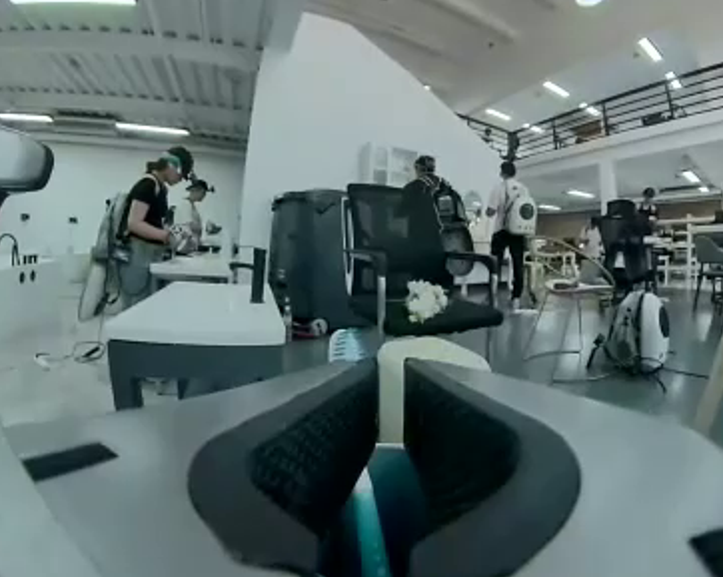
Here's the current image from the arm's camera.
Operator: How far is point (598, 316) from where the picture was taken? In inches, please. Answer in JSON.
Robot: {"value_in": 93.6}
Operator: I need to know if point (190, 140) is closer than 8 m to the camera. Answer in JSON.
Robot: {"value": true}
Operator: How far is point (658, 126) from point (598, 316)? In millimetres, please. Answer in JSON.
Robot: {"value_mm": 3528}
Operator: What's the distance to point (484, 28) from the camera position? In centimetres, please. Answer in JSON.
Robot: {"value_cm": 459.2}
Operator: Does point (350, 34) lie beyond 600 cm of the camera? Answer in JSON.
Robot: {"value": false}
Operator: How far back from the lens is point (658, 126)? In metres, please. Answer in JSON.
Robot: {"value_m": 2.861}
